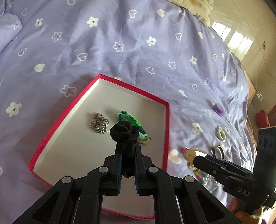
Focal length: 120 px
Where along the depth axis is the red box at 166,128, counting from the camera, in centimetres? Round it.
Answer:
about 27 centimetres
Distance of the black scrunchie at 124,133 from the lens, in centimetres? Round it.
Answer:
about 11 centimetres
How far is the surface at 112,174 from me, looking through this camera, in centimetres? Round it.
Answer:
about 7 centimetres
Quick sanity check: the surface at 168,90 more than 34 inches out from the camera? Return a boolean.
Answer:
false
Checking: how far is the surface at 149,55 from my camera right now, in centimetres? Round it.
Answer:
about 44 centimetres
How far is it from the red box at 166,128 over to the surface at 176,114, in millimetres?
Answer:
about 93 millimetres
